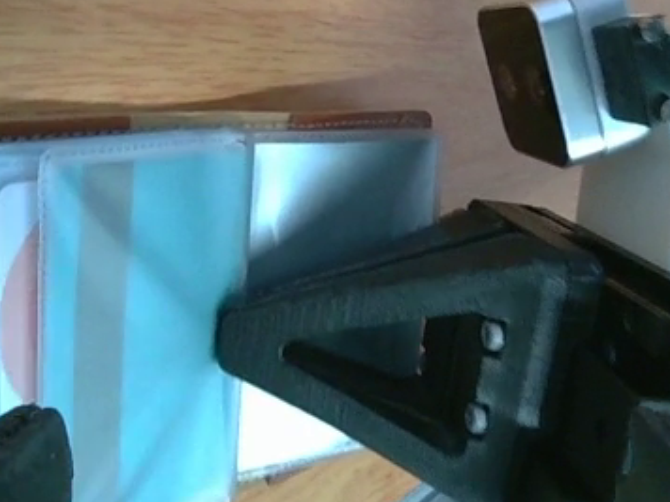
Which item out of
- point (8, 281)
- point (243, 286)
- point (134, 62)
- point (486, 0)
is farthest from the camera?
point (486, 0)

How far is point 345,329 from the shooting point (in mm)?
189

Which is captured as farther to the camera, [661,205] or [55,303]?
[661,205]

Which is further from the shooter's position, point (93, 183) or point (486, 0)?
point (486, 0)

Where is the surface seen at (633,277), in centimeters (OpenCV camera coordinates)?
(7.0, 0.6, 17.2)

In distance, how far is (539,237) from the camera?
7.01 inches

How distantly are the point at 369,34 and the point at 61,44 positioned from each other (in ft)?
0.330

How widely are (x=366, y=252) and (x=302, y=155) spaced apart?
37 millimetres

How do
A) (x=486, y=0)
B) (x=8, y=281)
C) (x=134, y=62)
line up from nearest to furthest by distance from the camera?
1. (x=8, y=281)
2. (x=134, y=62)
3. (x=486, y=0)

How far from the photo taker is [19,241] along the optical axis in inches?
5.20

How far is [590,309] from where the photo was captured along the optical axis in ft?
0.546

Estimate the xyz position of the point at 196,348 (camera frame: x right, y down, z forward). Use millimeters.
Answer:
(-32, 22, 172)

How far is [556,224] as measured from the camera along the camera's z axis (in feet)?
0.665

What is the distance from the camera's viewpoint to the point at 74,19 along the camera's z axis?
14.0cm

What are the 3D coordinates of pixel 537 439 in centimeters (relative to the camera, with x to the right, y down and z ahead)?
(4.7, 4.3, 17.3)

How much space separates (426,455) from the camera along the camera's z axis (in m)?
0.177

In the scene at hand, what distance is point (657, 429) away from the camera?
0.085 metres

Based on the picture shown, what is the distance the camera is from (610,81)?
16.3cm

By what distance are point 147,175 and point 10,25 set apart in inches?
1.51

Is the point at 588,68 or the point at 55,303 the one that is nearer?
the point at 55,303

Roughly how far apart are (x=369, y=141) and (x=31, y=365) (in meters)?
0.098

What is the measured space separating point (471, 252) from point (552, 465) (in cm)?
5.1

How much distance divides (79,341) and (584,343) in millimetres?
109
